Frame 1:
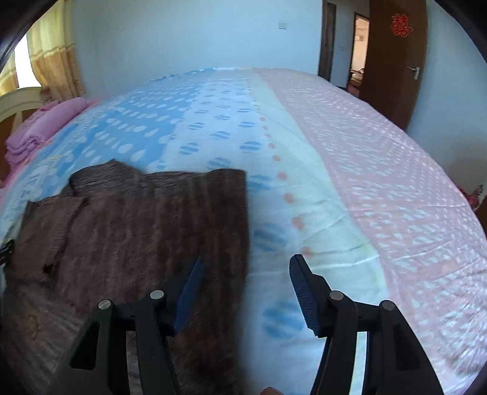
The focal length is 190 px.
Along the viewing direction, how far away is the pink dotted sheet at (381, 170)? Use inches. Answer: 9.3 inches.
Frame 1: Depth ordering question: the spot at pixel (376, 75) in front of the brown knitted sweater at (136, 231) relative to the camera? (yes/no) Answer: No.
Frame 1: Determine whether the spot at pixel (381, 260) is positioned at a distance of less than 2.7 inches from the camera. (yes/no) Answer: No.
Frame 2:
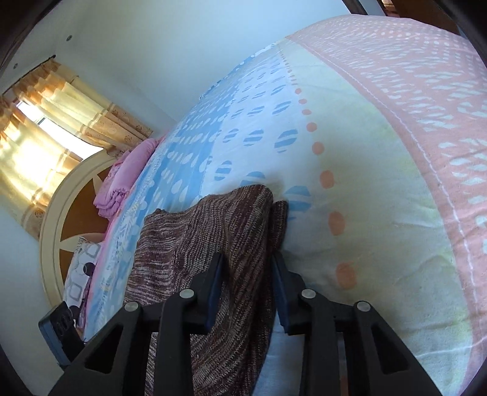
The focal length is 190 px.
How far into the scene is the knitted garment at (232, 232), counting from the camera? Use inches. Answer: 4.6 inches.
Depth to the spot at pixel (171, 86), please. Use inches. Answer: 68.4 inches.
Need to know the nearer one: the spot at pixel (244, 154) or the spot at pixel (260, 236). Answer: The spot at pixel (260, 236).
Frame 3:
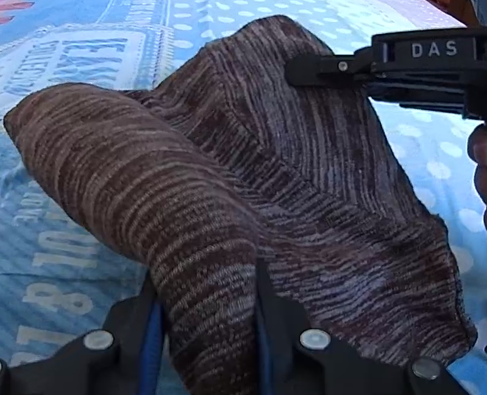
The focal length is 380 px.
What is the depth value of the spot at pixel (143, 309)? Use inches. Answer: 3.6 inches.
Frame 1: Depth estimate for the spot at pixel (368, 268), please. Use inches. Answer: 5.3 inches.
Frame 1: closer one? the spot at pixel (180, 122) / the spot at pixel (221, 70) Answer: The spot at pixel (180, 122).
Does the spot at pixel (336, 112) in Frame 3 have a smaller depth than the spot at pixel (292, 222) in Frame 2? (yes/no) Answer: No.
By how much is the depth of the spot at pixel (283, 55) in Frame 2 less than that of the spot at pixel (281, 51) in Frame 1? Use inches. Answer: 45.5 inches.
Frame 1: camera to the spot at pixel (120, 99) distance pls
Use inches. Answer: 26.0 inches.
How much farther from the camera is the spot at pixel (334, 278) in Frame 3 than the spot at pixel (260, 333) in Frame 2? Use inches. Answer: 3.2 inches.
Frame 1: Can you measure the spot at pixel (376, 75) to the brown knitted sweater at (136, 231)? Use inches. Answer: 108.1 inches.
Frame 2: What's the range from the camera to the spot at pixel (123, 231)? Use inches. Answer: 21.4 inches.
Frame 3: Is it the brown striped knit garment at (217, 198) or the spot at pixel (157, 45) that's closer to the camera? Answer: The brown striped knit garment at (217, 198).
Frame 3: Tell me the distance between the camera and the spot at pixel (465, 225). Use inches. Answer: 11.8 inches.
